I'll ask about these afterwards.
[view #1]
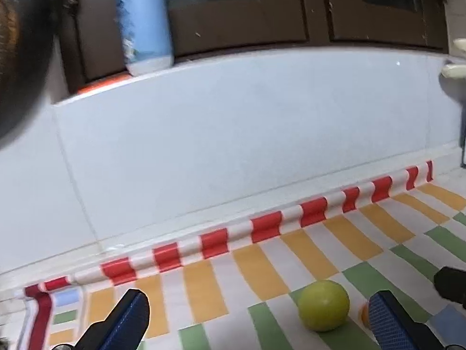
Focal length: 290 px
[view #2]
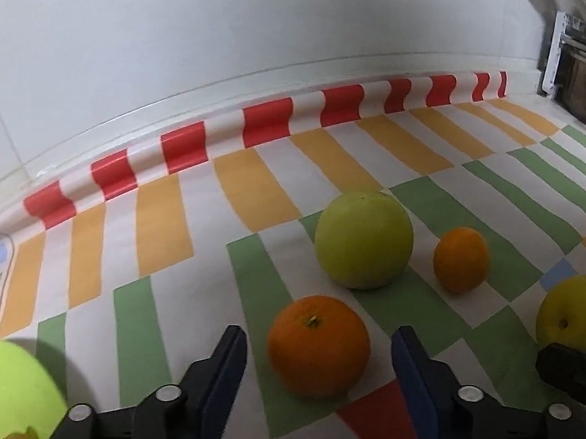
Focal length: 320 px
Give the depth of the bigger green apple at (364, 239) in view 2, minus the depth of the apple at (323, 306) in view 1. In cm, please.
-10.4 centimeters

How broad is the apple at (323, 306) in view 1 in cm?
about 5.0 centimeters

